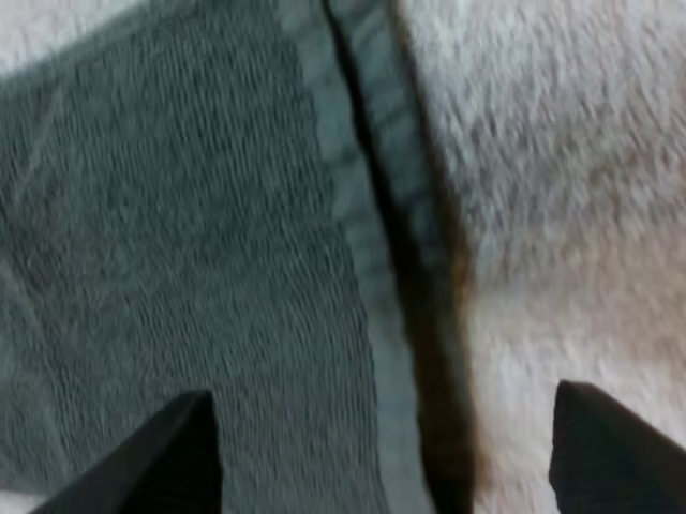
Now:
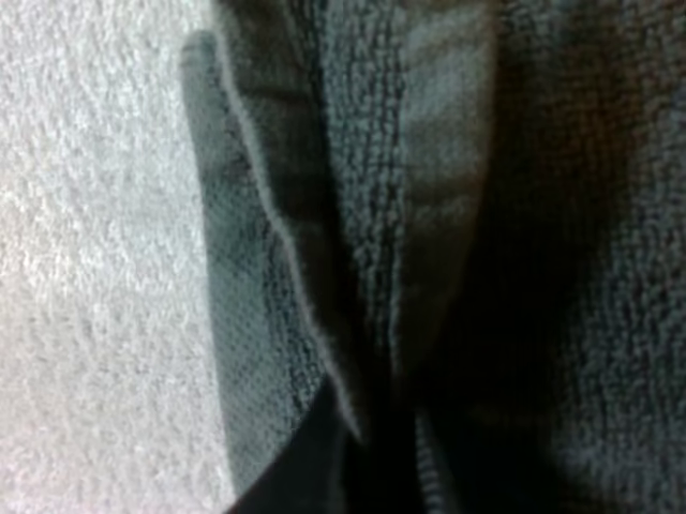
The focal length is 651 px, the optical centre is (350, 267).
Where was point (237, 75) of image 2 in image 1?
out of view
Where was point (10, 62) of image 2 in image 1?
out of view
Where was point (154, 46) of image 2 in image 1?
out of view
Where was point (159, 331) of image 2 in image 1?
out of view
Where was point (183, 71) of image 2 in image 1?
out of view
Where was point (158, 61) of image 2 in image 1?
out of view
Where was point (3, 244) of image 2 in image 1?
out of view
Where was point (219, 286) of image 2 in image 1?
out of view
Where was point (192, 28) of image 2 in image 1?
out of view
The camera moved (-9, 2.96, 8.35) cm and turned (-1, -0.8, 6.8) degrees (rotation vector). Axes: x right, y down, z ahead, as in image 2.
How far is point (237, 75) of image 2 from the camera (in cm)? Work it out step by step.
Same point in image 1: out of view, so can't triangulate
Depth ≈ 12.4 cm
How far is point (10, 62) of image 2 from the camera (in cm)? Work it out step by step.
Same point in image 1: out of view, so can't triangulate
Depth ≈ 16.7 cm
